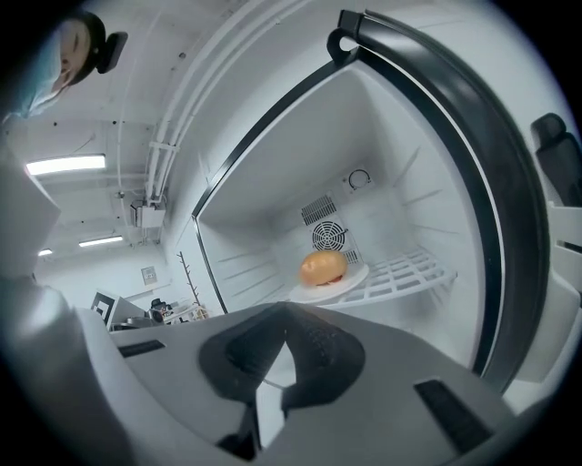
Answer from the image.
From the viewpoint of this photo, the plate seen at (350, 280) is 8.2 in away.
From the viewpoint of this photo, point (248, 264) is 13.3 in away.
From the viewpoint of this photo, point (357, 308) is 11.7 in away.
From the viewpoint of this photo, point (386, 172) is 8.4 in away.
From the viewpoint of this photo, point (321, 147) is 7.8 in away.
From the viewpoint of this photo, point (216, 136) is 51.3 in away.
